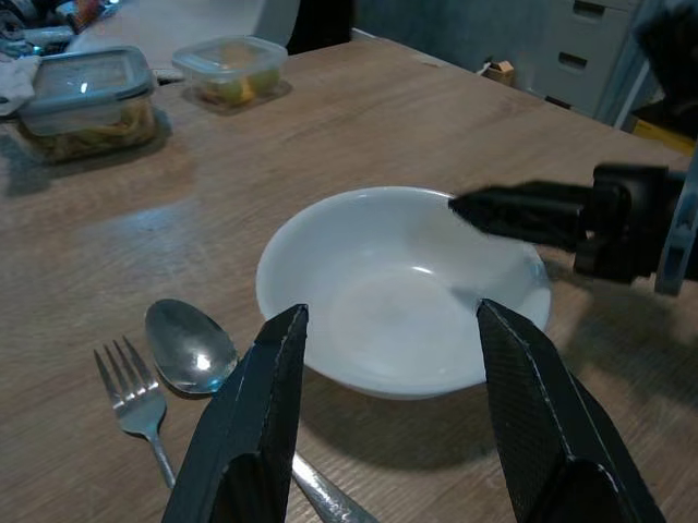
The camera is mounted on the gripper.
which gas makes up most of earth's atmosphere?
Nitrogen
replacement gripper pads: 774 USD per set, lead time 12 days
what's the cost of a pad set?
774 USD per set
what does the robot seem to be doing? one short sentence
It seems to be handling a white bowl on a table, perhaps as part of setting or clearing it.
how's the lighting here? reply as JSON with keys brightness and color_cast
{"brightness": "dim", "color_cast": "cool bluish"}
The spot at (144,312) nearer to the lens than the spot at (570,201)? Yes or no?
No
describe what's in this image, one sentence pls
A wrist-camera view of a wooden table with a white bowl, a spoon and a fork, two lidded food containers toward the back, and dark gripper fingers in front with another gripper reaching in from the right.
